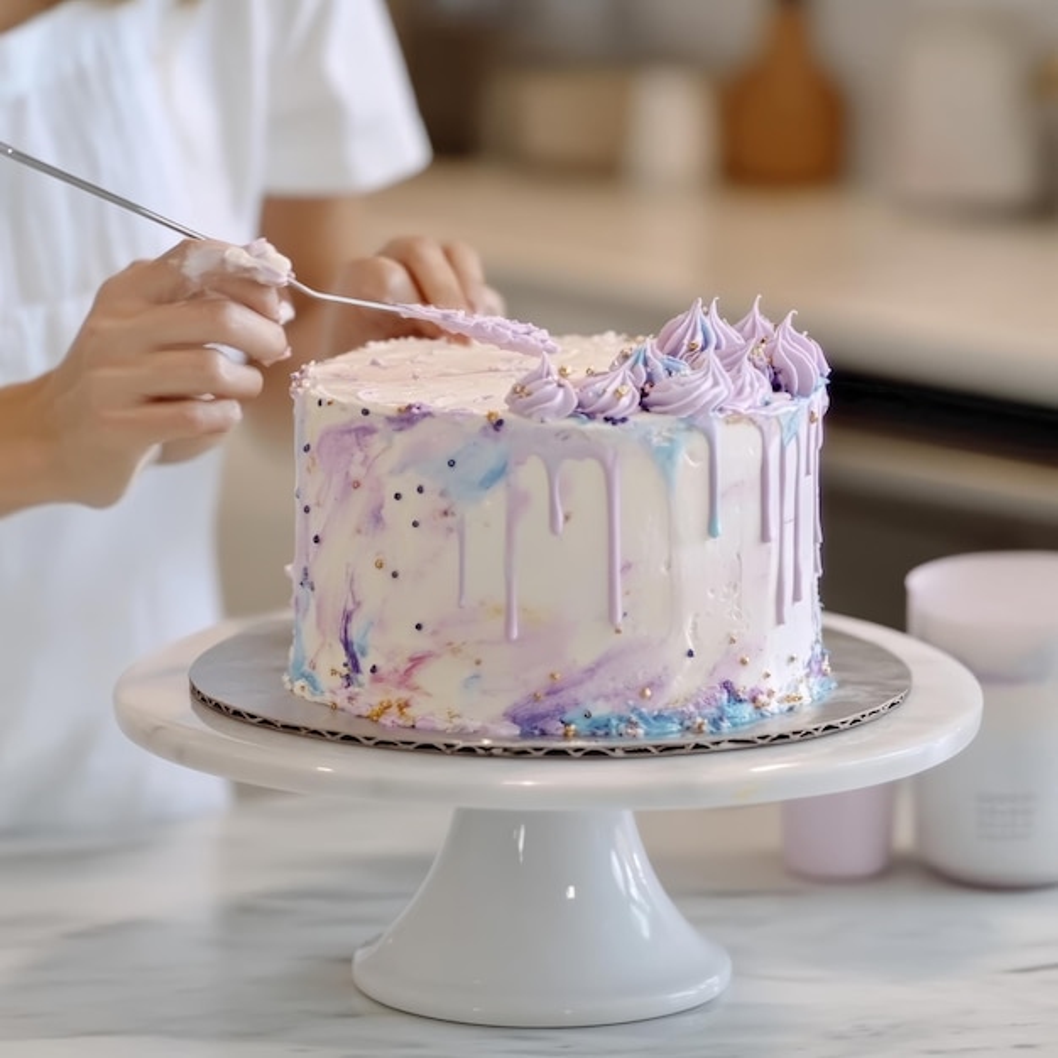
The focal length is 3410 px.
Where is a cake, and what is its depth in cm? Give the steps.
Location: (563, 533)
Opposite edges: (294, 558), (817, 507)
Apparent span = √((817 − 294)² + (558 − 507)²) = 525 px
Real span ≈ 17.4 cm
Distance from the camera = focal length × real span / apparent span = 3410 × 17.4 / 525 = 113.0 cm
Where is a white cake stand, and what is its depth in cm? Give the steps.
Location: (548, 840)
Opposite edges: (142, 746), (974, 732)
Apparent span = √((974 − 142)² + (746 − 732)²) = 832 px
Real span ≈ 28.1 cm
Distance from the camera = focal length × real span / apparent span = 3410 × 28.1 / 832 = 115.2 cm
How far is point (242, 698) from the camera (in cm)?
115.5
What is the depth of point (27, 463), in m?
1.230
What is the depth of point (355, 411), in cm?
114.4
